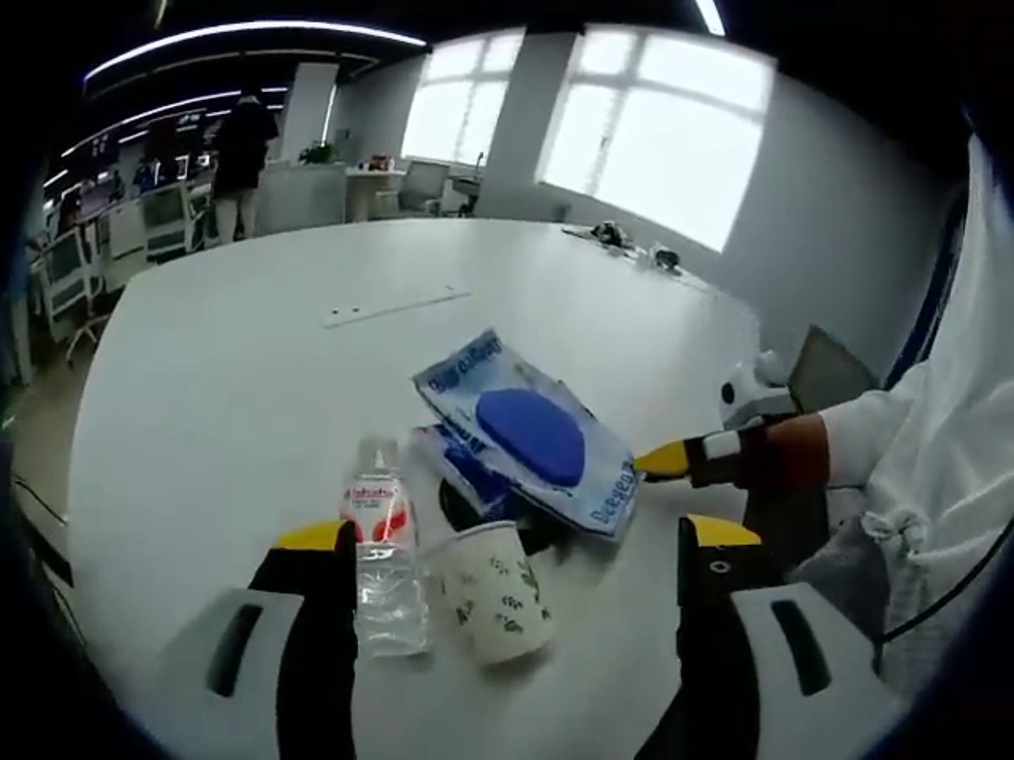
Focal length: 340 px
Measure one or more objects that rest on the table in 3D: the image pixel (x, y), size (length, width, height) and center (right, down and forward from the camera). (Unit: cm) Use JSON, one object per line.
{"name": "white paper cup", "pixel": [484, 573], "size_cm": [7.9, 5.2, 7.1], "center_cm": [-1.3, 14.0, 17.4]}

